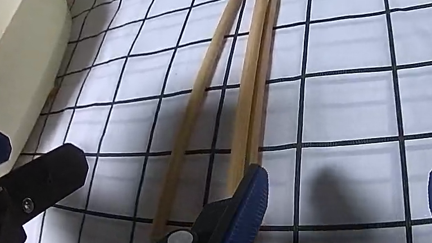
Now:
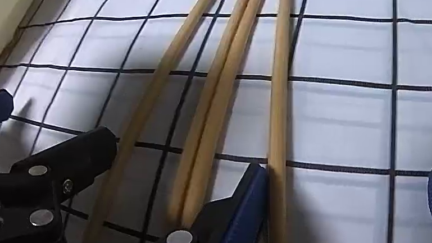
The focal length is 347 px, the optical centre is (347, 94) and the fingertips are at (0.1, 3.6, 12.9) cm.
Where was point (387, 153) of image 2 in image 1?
[395, 123]
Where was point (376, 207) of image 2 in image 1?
[391, 168]
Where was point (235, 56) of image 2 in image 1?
[263, 65]
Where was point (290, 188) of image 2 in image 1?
[318, 166]
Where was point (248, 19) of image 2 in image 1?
[267, 32]
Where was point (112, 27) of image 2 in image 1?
[146, 61]
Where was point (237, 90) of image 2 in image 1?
[268, 93]
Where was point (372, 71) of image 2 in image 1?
[373, 58]
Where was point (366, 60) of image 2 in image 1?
[367, 49]
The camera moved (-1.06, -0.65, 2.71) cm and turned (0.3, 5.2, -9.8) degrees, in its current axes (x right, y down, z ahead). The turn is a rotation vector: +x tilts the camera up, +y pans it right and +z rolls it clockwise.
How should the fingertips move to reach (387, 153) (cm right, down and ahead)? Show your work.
Match in image 1: (395, 123)
Lens distortion: small
Corrected for the turn = (395, 123) rotated by (-0.3, -5.2, 9.8) degrees = (358, 130)
Disparity in x = 358 - 387 = -29 px
Pixels from centre = 358 - 347 = 11 px
Depth = (focal length × move right - pixels from centre × move ahead) / disparity = (347 × (-1.06) - 11 × 2.71) / (-29) = (-367.82 - 29.81) / (-29) = -397.63 / (-29) = 13.7 cm
Right of the camera = (x - centre x) × depth / focal length = (387 - 347) × 13.7 / 347 = 1.6 cm
Down from the camera = (y - centre y) × depth / focal length = (153 - 94) × 13.7 / 347 = 2.3 cm
From the fingertips = (right, down, depth) - fingertips = (1.6, 2.3, 13.7) - (0.1, 3.6, 12.9) = (1.5, -1.3, 0.8) cm
Between the fingers? maybe
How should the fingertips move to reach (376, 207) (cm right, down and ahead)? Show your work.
Match in image 1: (391, 168)
Lens distortion: small
Corrected for the turn = (391, 168) rotated by (-0.3, -5.2, 9.8) degrees = (346, 173)
Disparity in y = 173 - 207 = -34 px
Pixels from centre = 173 - 94 = 79 px
Depth = (focal length × move down - pixels from centre × move ahead) / disparity = (347 × (-0.65) - 79 × 2.71) / (-34) = (-225.55 - 214.09) / (-34) = -439.64 / (-34) = 12.9 cm
Right of the camera ≈ 1.1 cm
Down from the camera ≈ 4.4 cm
From the fingertips = (right, down, depth) - fingertips = (1.1, 4.4, 12.9) - (0.1, 3.6, 12.9) = (1.0, 0.8, 0.0) cm
Between the fingers? yes
